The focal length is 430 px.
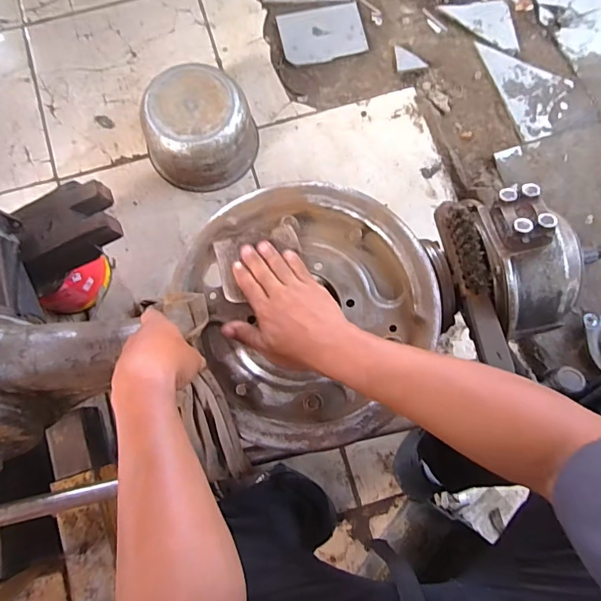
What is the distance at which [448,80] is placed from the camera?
978 mm

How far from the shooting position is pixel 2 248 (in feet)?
1.92

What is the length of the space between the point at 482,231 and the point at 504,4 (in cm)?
82.4

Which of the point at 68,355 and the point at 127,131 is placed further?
the point at 127,131

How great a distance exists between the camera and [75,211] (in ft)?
2.15

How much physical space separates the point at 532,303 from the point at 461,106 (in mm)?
644

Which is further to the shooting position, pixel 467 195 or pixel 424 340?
pixel 467 195

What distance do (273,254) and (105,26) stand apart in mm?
851

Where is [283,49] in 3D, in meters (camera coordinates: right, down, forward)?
(-0.037, -0.562, 0.979)

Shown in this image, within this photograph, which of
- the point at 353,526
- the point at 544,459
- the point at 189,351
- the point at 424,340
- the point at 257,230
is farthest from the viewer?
the point at 353,526

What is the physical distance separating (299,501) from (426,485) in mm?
231

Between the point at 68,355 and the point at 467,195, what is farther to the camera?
the point at 467,195

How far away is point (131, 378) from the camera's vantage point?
348 millimetres

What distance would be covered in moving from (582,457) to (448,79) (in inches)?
36.65

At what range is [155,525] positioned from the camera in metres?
0.30

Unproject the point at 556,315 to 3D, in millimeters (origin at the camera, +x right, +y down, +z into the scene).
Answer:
(301, 18, 503)

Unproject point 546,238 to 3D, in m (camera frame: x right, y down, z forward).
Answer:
(0.259, -0.065, 0.455)

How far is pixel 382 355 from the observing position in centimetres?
38.8

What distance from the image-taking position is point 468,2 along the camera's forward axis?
1022mm

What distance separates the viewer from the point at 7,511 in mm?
429

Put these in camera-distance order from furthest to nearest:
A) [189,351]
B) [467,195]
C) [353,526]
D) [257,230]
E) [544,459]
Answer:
[467,195], [353,526], [257,230], [189,351], [544,459]

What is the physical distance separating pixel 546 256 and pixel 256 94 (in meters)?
0.72

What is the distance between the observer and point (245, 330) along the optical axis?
1.486 feet
